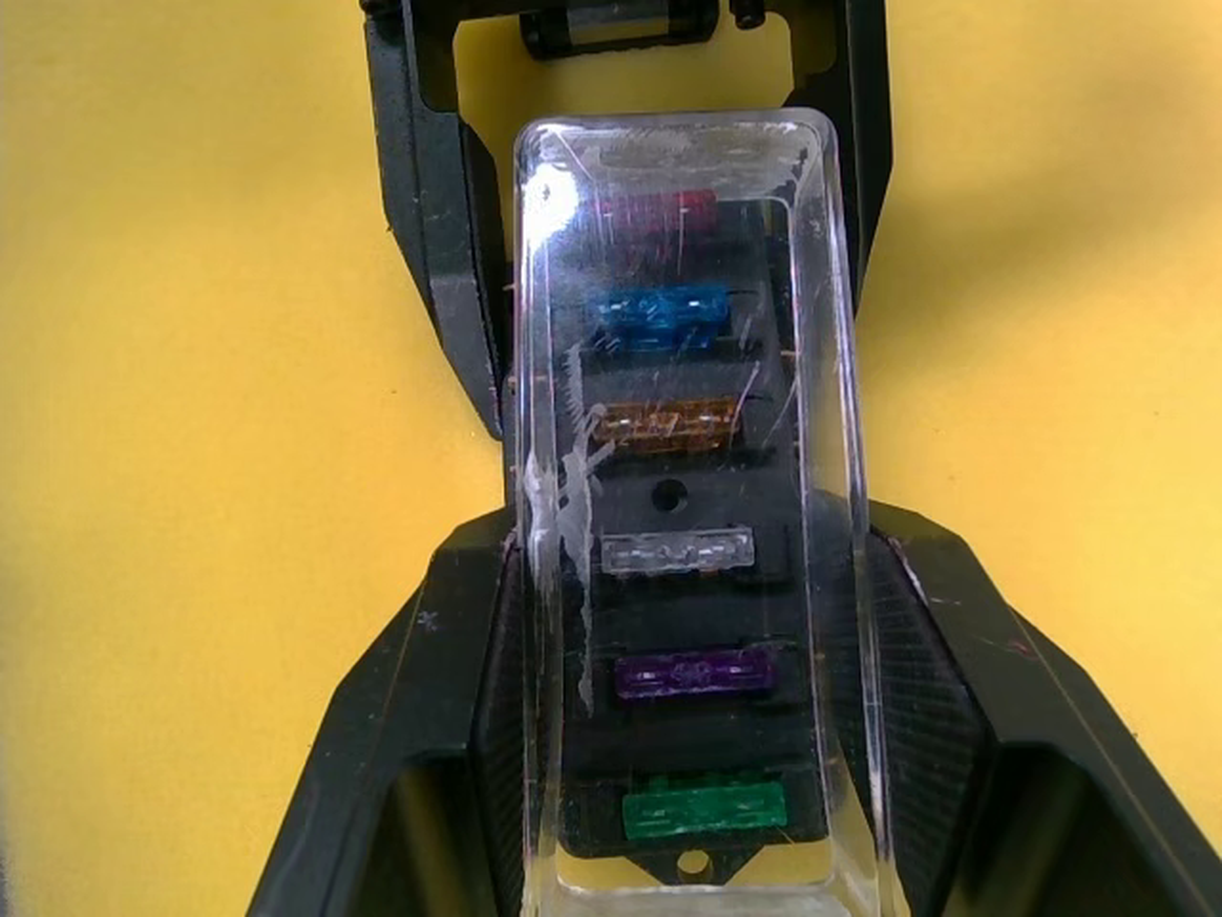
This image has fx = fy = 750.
1. Could you tell me how long the green fuse located at (663, 810) is in the real world? Reply in plain English.
The real-world length of the green fuse located at (663, 810) comes to approximately 18 mm.
2. Not the pixel distance, the real one: how far is the green fuse located at (663, 810) from the purple fuse located at (718, 669)? Reply in plain English.
A straight line from the green fuse located at (663, 810) to the purple fuse located at (718, 669) would be 17 mm long.
